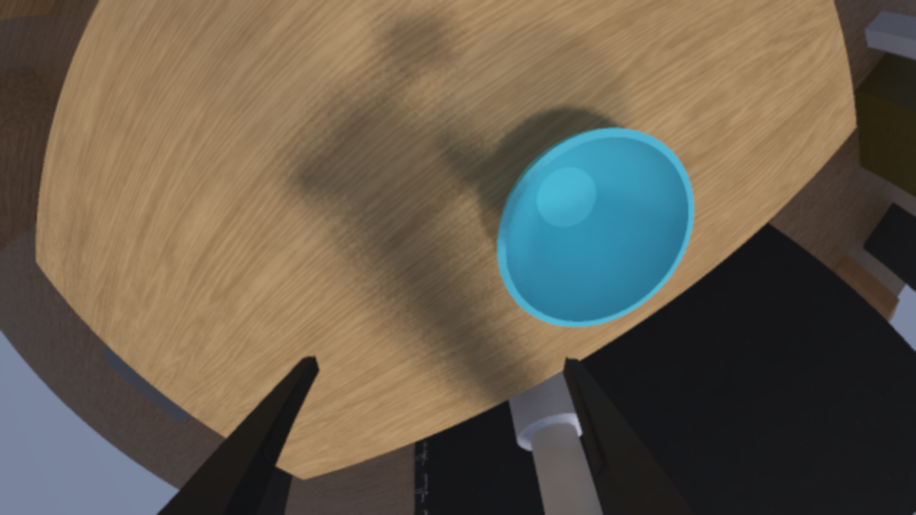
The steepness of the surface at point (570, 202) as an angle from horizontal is 0°.
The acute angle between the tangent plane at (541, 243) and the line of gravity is 34°.
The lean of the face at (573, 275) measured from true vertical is 29°.
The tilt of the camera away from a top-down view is 30°.
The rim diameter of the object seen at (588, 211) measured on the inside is 11.7 cm.
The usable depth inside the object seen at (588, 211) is 6.7 cm.
